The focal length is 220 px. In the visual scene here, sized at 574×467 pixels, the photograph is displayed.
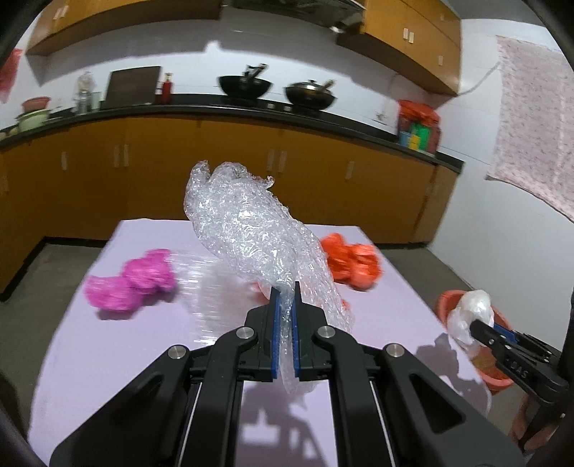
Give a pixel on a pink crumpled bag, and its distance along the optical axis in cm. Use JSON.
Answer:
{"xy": [133, 284], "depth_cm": 22.1}

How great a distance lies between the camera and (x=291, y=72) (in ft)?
4.12

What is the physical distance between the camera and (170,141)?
2.736 ft

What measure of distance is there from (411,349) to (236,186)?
1.006 ft

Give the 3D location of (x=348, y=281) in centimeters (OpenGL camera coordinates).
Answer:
(10.7, -8.2, -36.2)

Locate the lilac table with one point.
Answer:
[108, 341]

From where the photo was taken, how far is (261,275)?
110 mm

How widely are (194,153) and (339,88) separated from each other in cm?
120.9

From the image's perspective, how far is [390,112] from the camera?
1.57m

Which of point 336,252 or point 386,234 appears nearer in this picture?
point 336,252

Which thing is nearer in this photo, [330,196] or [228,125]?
[228,125]

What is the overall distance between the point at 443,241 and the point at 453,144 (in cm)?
86.0

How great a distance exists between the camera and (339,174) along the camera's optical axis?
1142 millimetres

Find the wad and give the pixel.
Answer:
(470, 313)

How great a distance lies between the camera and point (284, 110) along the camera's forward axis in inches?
41.07

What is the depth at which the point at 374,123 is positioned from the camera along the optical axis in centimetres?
159.0

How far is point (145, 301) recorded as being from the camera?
24.4 centimetres

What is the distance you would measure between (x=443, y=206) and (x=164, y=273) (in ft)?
6.38

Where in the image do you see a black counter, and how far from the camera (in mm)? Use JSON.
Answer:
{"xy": [215, 108], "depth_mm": 812}

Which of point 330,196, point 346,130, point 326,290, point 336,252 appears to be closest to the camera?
point 326,290

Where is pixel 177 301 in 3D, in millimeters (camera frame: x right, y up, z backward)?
(-147, -90, -262)
